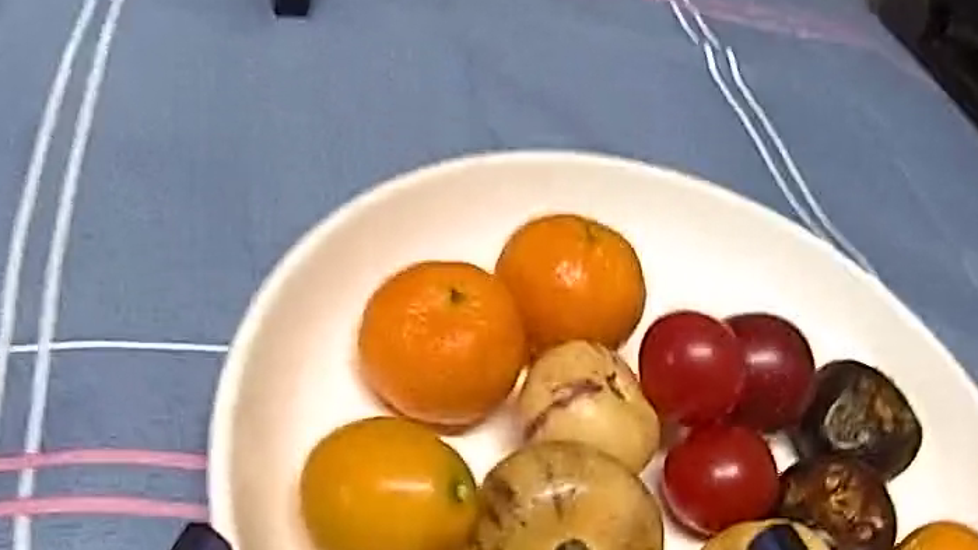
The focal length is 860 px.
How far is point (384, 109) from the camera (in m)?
0.343
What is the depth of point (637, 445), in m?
0.219
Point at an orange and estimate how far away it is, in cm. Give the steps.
Position in the image: (442, 332)
Edges: (364, 313), (521, 370)
Apparent size = √((521 − 364)² + (370 − 313)²) = 167 px
True size ≈ 4.3 cm
Distance = focal length × true size / apparent size = 860 × 4.3 / 167 = 22.1 cm
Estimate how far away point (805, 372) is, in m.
0.249
